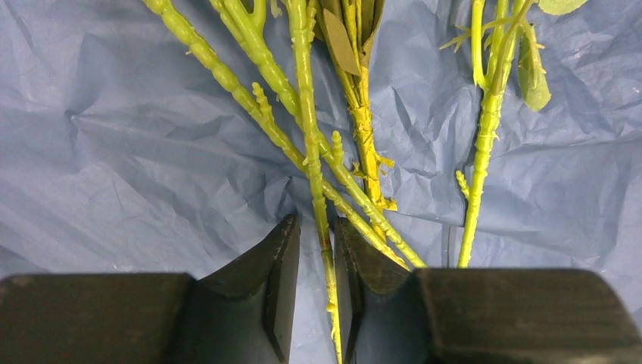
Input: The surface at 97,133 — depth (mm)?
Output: 117
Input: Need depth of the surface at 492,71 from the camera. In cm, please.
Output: 12.5
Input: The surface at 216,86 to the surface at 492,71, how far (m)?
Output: 0.105
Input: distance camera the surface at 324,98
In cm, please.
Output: 12.7
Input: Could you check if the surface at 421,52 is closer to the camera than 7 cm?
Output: No
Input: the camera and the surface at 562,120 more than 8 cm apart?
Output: Yes
